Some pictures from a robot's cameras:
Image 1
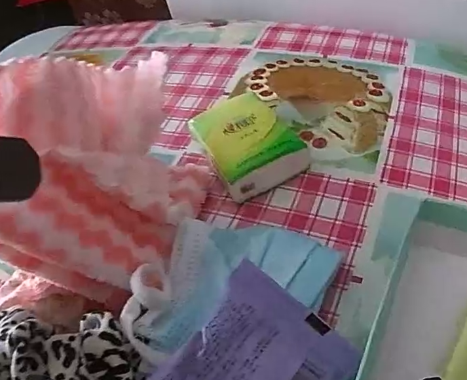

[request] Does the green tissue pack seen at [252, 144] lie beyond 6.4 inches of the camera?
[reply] Yep
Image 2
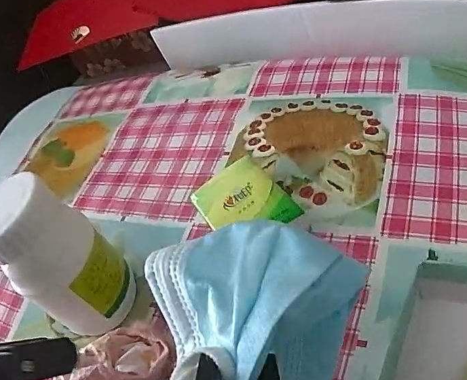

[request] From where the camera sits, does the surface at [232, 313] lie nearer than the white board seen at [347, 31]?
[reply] Yep
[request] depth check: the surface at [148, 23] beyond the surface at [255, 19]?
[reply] Yep
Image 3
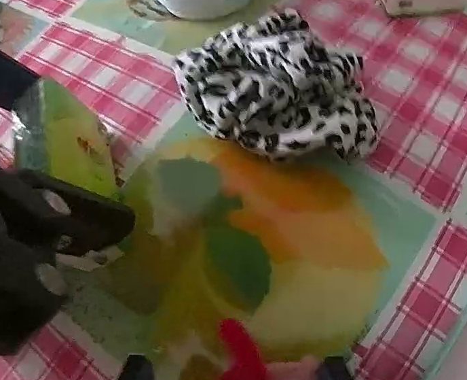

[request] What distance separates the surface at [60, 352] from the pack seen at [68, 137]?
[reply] The distance separating the surface at [60, 352] and the pack seen at [68, 137] is roughly 3.2 inches.
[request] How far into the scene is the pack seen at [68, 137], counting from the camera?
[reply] The distance between the lens and the pack seen at [68, 137] is 5.4 inches.
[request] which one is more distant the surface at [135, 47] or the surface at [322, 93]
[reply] When the surface at [135, 47] and the surface at [322, 93] are compared by camera distance, the farther is the surface at [135, 47].
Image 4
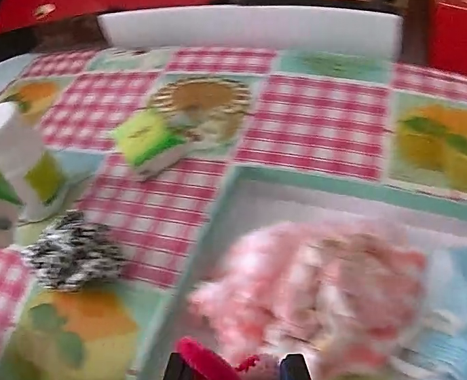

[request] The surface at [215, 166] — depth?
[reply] The distance between the lens and the surface at [215, 166] is 13.5 inches.
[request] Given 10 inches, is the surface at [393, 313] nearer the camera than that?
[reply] Yep
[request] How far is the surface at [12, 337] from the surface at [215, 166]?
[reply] The Euclidean distance from the surface at [12, 337] to the surface at [215, 166] measures 8.3 inches.
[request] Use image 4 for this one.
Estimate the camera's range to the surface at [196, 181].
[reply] The camera sees the surface at [196, 181] at a depth of 13.2 inches.
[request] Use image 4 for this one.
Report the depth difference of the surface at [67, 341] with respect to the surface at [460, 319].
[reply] Taking the surface at [460, 319] as the reference, the surface at [67, 341] is farther away by 2.8 inches.
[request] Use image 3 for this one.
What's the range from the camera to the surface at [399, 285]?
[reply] The camera is separated from the surface at [399, 285] by 5.3 inches.
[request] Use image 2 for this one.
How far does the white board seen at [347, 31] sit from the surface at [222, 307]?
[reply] The actual distance between the surface at [222, 307] and the white board seen at [347, 31] is close to 12.6 inches.
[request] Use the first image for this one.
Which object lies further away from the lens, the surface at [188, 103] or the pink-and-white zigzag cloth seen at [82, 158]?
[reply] As for the surface at [188, 103] and the pink-and-white zigzag cloth seen at [82, 158], the farther away is the surface at [188, 103].
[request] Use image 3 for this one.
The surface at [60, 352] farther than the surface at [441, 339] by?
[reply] The distance from the camera to the surface at [60, 352] exceeds that to the surface at [441, 339] by 0.8 inches.
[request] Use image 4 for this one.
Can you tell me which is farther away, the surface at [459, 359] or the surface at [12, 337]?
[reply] Between the surface at [459, 359] and the surface at [12, 337], the greater distance from the camera belongs to the surface at [12, 337].
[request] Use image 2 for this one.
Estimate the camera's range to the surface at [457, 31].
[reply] Relative to the camera, the surface at [457, 31] sits at a depth of 12.1 inches.
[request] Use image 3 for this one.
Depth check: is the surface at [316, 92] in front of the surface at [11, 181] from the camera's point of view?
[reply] Nope
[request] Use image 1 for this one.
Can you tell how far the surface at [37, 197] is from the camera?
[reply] The z-distance from the camera to the surface at [37, 197] is 5.7 inches.
